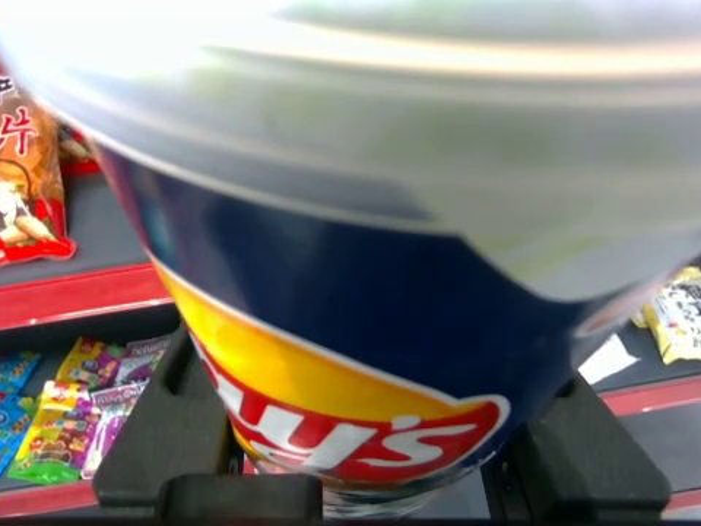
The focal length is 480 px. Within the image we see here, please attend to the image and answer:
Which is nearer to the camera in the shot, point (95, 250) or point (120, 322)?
point (95, 250)

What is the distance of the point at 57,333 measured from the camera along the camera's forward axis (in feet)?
2.754

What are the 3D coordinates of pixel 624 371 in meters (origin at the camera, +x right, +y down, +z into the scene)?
(0.430, 0.172, 0.772)

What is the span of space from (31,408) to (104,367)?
0.421 ft

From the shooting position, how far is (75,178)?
0.529m

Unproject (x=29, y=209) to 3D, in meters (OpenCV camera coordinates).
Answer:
(-0.298, -0.050, 0.418)

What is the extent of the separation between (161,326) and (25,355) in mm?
255

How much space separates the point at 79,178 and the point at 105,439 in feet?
1.352

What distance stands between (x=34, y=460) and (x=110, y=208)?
0.473 metres

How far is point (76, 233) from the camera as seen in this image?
45.2 cm

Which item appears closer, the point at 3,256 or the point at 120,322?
the point at 3,256

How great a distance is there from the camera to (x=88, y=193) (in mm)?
504

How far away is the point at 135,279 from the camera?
41.5 cm

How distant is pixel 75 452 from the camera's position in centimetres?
69.3

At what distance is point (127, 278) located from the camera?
41.3cm

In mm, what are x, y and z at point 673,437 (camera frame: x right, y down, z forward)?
(740, 401, 1129)

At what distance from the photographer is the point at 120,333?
2.844ft

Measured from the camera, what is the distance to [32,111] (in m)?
0.448

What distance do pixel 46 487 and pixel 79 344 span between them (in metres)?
0.261

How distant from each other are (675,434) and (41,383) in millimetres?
1355
